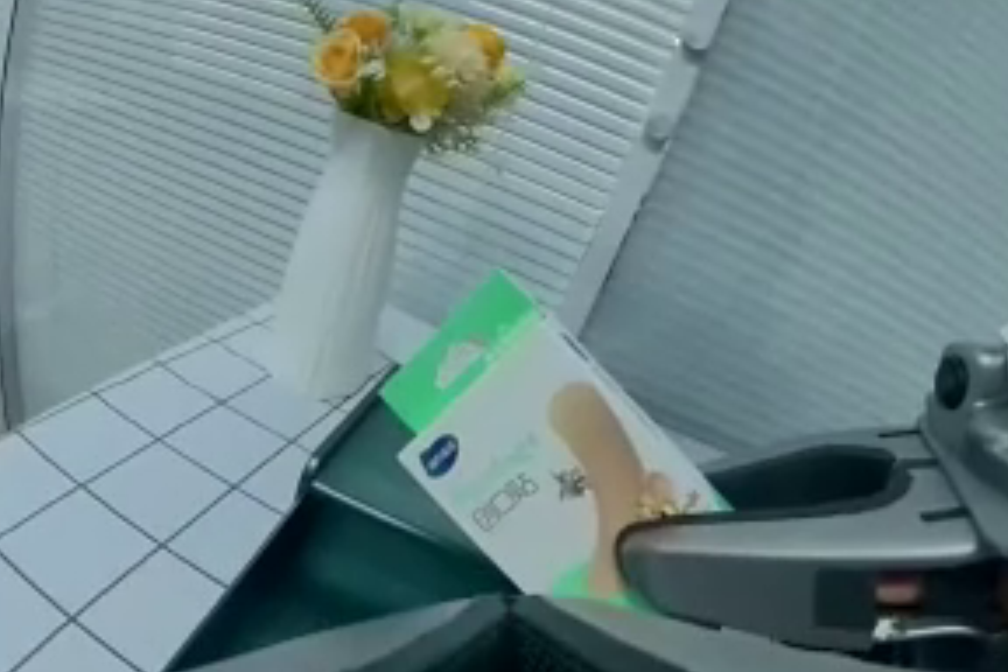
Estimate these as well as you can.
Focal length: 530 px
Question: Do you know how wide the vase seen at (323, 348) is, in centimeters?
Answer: Approximately 7.7 centimeters.

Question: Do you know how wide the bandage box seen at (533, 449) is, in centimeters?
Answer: Approximately 9.2 centimeters.

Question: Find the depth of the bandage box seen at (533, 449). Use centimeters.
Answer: Approximately 16.7 centimeters.

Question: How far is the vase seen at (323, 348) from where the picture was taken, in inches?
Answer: Approximately 17.0 inches.

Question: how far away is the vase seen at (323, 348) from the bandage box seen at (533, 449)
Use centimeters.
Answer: Approximately 31.0 centimeters.

